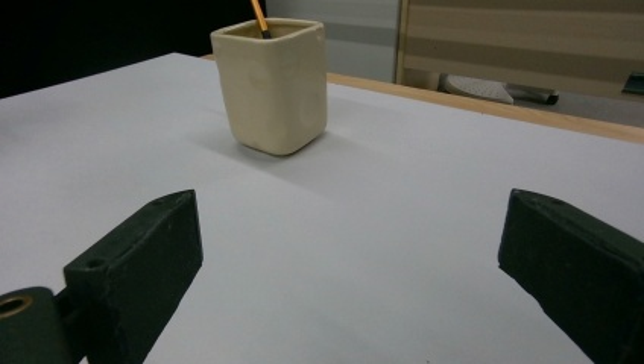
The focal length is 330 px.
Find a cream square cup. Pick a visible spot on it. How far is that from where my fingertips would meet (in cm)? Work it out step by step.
Where the fingertips would meet: pixel (347, 201), depth ~ 11.2 cm
Cream square cup: pixel (271, 69), depth ~ 25.7 cm
Forward = object depth - fingertip depth = 25.7 - 11.2 = 14.5 cm
Right of the fingertips ~ -4.8 cm
Down from the fingertips ~ -9.5 cm
Straight-line distance = sqrt(forward**2 + right**2 + down**2) = sqrt(14.5**2 + (-4.8)**2 + (-9.5)**2) = 18.0 cm
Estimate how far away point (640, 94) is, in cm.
106.8
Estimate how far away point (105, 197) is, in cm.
27.3
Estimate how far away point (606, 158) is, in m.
0.292
